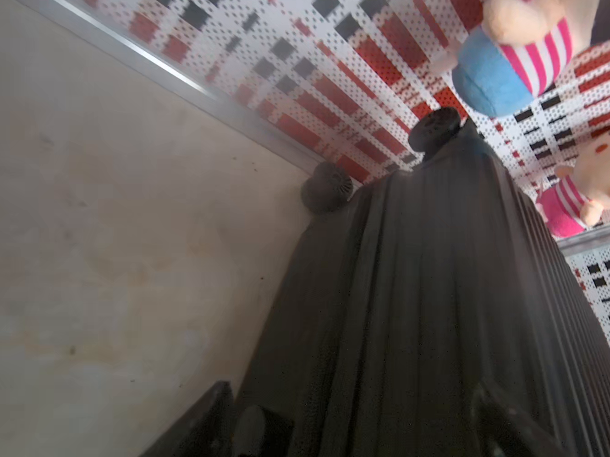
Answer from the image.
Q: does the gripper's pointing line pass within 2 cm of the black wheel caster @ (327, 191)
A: no
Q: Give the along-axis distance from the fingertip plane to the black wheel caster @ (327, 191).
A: About 26.1 cm.
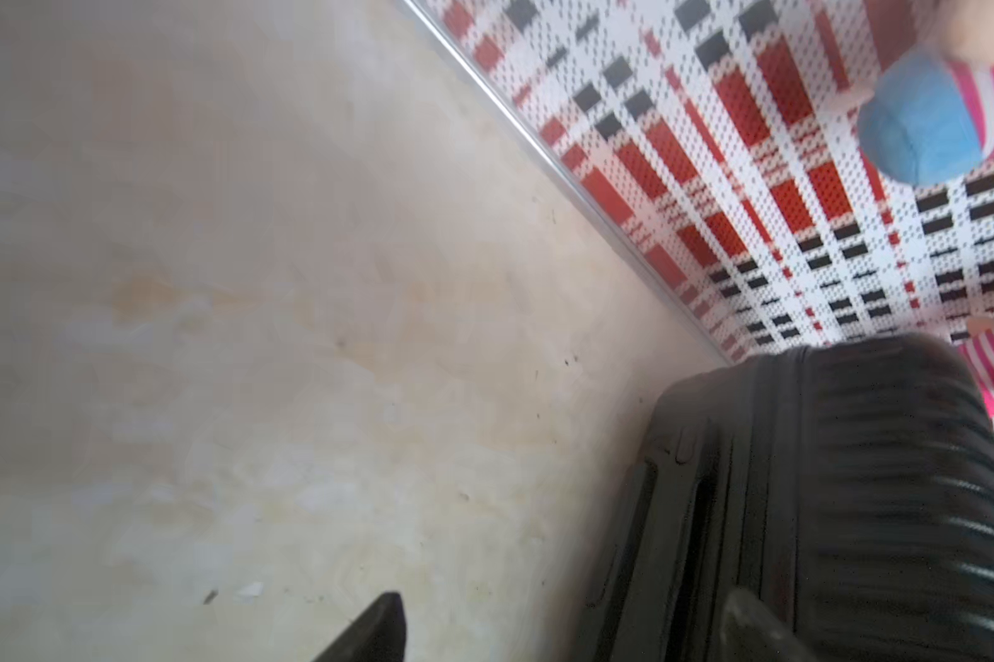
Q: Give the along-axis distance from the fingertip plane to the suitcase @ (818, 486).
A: About 12.1 cm.
